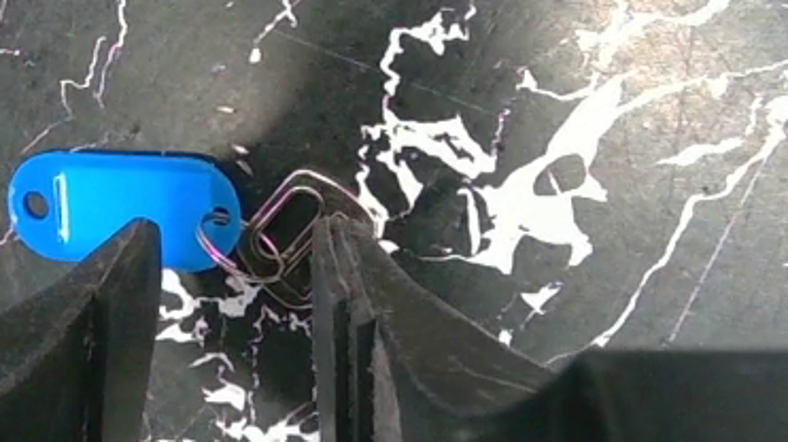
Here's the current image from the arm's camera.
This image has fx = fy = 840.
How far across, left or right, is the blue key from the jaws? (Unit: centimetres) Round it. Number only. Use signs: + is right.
-3
